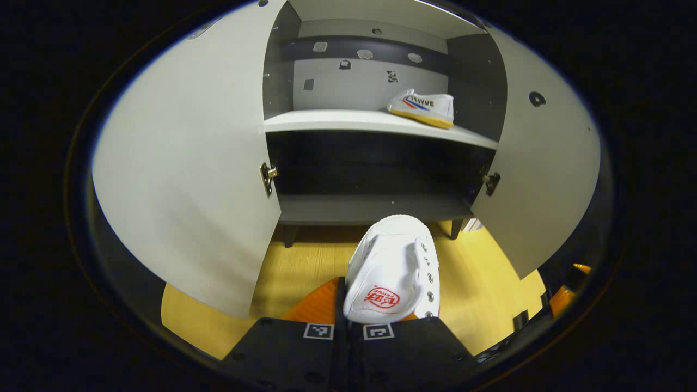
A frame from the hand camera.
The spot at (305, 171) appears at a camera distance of 0.49 meters.
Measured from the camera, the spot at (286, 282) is 0.32 meters away.
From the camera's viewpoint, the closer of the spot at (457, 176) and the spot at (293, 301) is the spot at (293, 301).
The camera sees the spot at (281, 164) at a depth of 0.38 meters.
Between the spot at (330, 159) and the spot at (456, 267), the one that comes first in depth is the spot at (456, 267).
